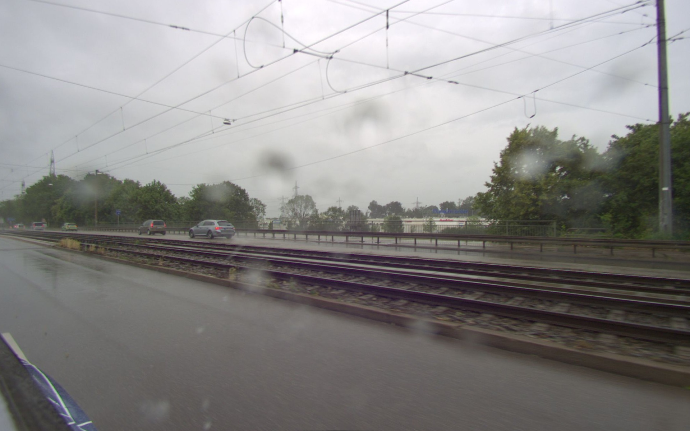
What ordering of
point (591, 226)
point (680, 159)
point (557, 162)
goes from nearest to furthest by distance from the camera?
point (680, 159)
point (591, 226)
point (557, 162)

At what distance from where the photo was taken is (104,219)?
76612 millimetres

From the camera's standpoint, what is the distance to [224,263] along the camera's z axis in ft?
40.4

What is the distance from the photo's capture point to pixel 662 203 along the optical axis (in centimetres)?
1813

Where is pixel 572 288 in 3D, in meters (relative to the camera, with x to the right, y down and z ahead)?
(4.51, 1.40, 6.95)

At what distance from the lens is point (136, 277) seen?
10.3 m

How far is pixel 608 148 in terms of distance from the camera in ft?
74.5

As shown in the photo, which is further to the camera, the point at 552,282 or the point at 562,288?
the point at 552,282

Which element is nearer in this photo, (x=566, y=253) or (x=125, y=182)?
(x=566, y=253)

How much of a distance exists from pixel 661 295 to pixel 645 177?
17758 millimetres

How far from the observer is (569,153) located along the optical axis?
21938 millimetres

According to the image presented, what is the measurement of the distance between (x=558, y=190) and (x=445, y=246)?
24.3 feet

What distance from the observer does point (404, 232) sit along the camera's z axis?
25.4 m

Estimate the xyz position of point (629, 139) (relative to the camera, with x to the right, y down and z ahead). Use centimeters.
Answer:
(1752, -440, 2168)

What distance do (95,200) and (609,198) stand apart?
9088cm

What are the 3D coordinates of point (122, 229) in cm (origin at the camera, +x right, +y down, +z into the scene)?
(-3813, 261, 6303)

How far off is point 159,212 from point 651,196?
2763 inches

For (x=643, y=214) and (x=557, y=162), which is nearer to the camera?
(x=643, y=214)

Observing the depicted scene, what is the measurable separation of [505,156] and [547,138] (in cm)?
289

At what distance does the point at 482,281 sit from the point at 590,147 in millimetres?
19880

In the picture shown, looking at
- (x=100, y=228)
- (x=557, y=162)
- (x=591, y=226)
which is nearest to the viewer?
(x=591, y=226)

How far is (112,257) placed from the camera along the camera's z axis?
49.7 feet

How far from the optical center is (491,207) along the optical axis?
2710cm
